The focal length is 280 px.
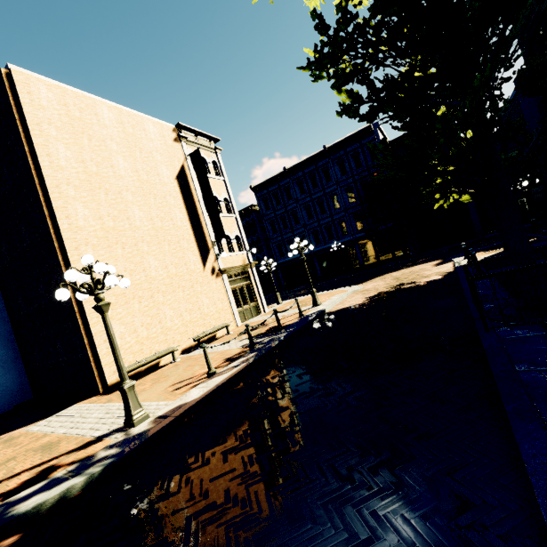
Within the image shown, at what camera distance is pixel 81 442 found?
19.3ft

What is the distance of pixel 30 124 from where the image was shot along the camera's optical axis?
10.0 m

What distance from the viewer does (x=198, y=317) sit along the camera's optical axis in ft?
45.7

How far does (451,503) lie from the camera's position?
7.69 feet

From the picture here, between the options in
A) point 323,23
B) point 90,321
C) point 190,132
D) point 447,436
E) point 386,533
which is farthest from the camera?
point 190,132

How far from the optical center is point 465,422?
10.7 ft

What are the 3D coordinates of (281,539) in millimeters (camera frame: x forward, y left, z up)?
(2493, -70, -2363)

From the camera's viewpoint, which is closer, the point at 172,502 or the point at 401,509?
the point at 401,509

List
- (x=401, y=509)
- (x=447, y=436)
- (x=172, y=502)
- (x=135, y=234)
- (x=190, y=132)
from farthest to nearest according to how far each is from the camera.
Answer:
(x=190, y=132) > (x=135, y=234) > (x=172, y=502) > (x=447, y=436) > (x=401, y=509)

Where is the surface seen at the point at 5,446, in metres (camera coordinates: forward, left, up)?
(7.17, 6.80, -4.41)

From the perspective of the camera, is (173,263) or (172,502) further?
(173,263)

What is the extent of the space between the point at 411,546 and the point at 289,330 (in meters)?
8.55

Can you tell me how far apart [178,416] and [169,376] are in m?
3.92

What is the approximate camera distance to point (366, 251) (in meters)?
30.1

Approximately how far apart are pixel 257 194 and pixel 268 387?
3210 cm

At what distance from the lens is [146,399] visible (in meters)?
7.47

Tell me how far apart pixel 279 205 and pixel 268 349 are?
1096 inches

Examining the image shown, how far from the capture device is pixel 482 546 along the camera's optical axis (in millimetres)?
1974

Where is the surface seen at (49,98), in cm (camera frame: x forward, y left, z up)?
(1079, 842, 657)

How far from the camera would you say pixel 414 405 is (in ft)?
12.7

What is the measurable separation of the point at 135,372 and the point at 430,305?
10.6m

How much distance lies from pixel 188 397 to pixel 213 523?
3973mm
